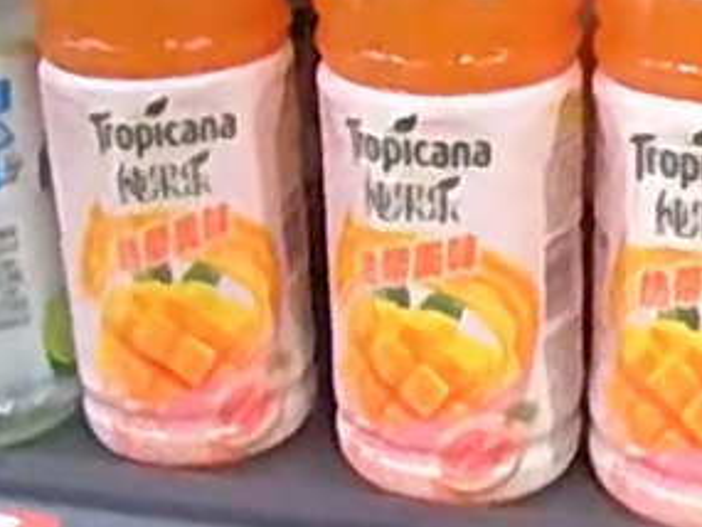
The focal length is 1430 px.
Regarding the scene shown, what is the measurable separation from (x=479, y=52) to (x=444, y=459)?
129 millimetres

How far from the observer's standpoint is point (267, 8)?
18.63 inches

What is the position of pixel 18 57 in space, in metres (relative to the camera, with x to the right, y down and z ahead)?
(-0.106, -0.066, 0.456)

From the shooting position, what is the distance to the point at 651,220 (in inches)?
16.07

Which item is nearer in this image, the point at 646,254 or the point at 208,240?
the point at 646,254

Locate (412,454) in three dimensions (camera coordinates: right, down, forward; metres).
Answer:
(0.020, 0.061, 0.460)

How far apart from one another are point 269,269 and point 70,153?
0.075 meters

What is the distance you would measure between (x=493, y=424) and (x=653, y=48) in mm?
128

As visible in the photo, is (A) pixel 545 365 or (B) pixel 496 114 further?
(A) pixel 545 365

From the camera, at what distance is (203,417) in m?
0.484

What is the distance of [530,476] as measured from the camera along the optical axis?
46.2cm

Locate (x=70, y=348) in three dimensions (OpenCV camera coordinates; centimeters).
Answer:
(-10.0, 3.0, 51.3)

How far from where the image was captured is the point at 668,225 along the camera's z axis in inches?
15.94

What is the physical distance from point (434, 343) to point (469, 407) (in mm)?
24

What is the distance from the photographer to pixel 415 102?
41.0 cm

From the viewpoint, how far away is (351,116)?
1.392 ft

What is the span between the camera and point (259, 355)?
48.5cm

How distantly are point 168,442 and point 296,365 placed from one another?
5.1 centimetres

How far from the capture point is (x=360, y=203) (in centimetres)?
43.4

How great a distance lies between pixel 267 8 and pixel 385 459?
0.504 ft
